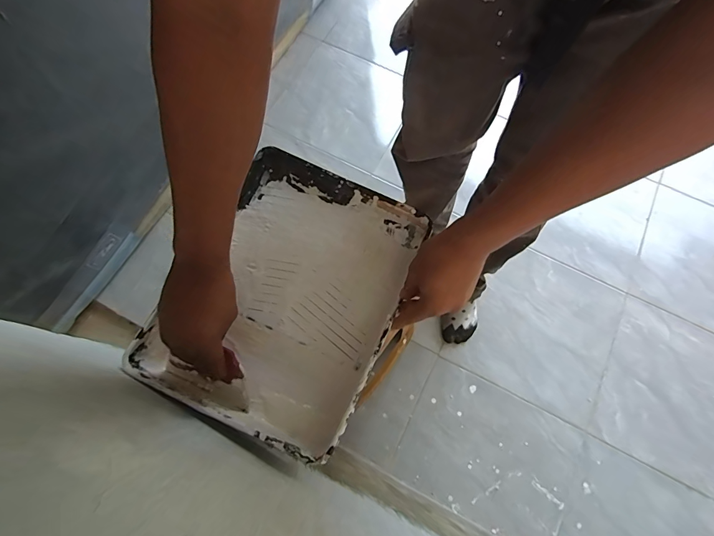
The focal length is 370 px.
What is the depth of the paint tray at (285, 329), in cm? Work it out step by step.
Opposite edges: (339, 176), (221, 422)
Real size ≈ 36.9 cm
Size in pixels = √((339 - 221)² + (422 - 176)²) = 273 px
Distance = focal length · real size / size in pixels = 370 · 36.9 / 273 = 50.0 cm
